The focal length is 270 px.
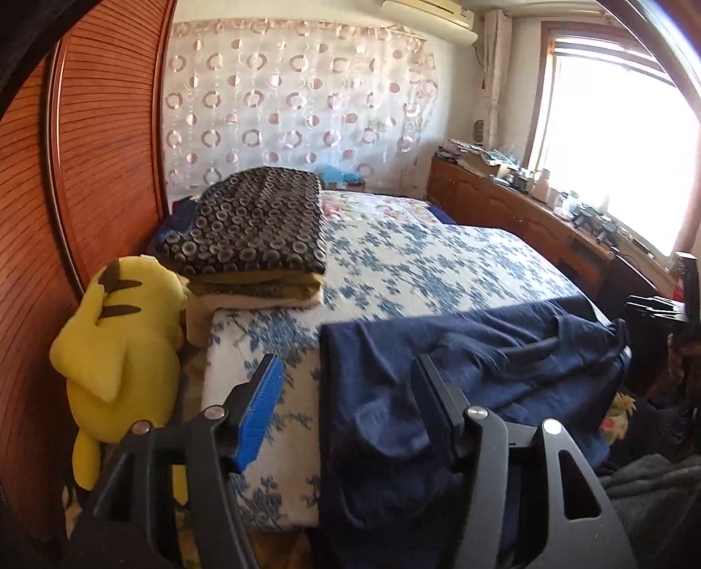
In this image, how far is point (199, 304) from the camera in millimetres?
281

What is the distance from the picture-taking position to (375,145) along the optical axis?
1992 mm

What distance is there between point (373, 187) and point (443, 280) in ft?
6.625

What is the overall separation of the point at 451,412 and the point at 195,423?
3.11 inches

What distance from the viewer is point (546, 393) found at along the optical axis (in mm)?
218

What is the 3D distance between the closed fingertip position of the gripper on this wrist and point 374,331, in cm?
12.8

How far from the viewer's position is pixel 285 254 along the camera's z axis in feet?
0.863

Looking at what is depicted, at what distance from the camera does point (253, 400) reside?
82 mm

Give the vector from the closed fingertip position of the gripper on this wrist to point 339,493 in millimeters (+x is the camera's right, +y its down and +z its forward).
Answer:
(-6, 100, 12)

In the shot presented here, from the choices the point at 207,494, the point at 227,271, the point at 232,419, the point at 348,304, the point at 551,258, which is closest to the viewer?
the point at 207,494

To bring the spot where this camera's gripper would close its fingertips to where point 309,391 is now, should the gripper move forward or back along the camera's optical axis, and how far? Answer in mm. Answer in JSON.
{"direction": "forward", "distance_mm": 91}

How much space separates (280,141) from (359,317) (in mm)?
1973

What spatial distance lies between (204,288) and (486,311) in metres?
0.345

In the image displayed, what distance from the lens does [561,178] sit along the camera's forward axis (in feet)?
4.545

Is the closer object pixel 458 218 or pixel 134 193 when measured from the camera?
pixel 134 193

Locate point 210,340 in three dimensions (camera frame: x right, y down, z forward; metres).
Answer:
(-0.142, 0.051, 0.247)

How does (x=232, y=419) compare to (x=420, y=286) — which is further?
(x=420, y=286)

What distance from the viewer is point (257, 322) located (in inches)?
10.90

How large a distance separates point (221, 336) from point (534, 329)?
0.385 metres

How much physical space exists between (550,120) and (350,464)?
7.951 feet

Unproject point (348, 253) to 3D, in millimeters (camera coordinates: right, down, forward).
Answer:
(-1, -58, 416)

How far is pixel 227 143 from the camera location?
1.670 metres

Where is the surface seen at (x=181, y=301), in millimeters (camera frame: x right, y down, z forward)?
(-336, 22, 467)

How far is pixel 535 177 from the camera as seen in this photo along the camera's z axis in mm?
1432

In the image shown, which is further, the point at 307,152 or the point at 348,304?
the point at 307,152

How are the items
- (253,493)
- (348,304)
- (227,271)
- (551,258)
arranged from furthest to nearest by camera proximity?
(551,258), (348,304), (227,271), (253,493)

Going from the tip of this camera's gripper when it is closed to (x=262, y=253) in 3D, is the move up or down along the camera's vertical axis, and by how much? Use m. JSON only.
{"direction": "up", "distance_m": 0.072}
